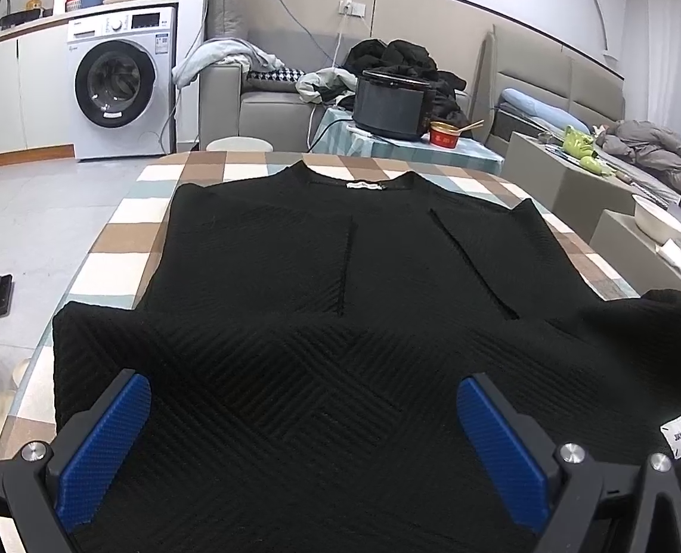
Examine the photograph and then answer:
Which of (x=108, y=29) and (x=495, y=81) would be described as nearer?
(x=108, y=29)

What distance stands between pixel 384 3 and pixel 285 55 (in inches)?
36.55

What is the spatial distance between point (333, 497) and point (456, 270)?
0.273m

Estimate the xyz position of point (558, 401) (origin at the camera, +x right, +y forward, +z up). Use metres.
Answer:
(0.166, 0.231, -0.093)

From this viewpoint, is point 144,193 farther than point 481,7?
No

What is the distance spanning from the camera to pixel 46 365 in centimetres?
21.6

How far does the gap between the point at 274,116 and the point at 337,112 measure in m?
0.358

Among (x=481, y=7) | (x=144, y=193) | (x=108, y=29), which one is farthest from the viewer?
(x=481, y=7)

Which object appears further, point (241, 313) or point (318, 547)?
point (241, 313)

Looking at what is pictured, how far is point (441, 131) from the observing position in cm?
129.2

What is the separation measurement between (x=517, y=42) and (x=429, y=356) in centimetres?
363.5

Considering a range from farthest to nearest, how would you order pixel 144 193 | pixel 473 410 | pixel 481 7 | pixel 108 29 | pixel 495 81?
pixel 495 81 → pixel 481 7 → pixel 108 29 → pixel 144 193 → pixel 473 410

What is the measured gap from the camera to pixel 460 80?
2.123 metres

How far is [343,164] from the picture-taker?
63.7cm

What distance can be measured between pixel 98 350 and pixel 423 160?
1.279 m

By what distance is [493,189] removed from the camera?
67.6cm

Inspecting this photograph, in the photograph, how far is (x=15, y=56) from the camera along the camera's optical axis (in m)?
1.294

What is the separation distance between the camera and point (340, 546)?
5.78 inches

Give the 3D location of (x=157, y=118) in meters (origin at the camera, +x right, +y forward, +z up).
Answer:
(-1.017, 1.776, 0.906)

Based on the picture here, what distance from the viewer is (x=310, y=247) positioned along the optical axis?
35.1 cm

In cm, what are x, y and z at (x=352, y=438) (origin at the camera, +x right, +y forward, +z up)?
(0.8, 19.6, -9.2)

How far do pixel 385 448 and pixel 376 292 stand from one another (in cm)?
15.1

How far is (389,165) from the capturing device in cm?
68.3
